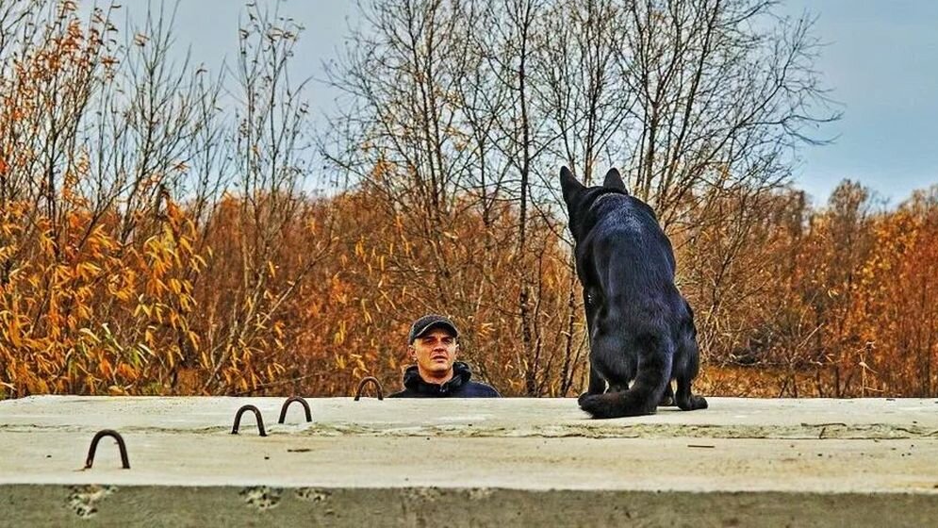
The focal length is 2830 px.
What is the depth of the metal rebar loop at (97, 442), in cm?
631.6
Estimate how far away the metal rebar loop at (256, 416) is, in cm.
785.2
